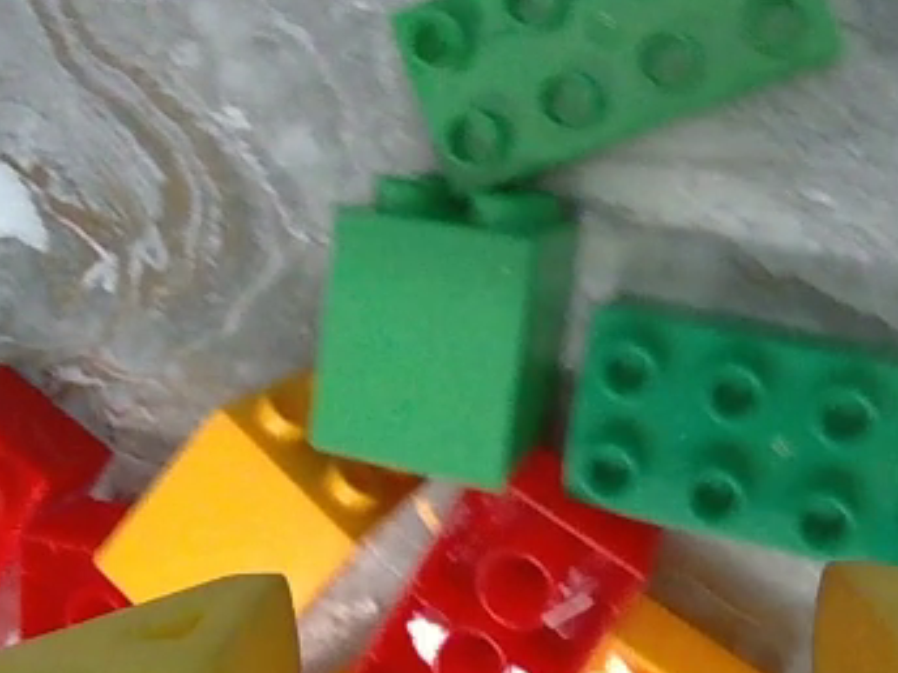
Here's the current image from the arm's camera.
Prompt: Should the hand be moved left or right to match up with the green bricks at (x=622, y=19)?
Response: right

Prompt: From the fingertips, how far forward (along the gripper axis) is the green bricks at (x=622, y=19) (cm)?
Response: 8.1

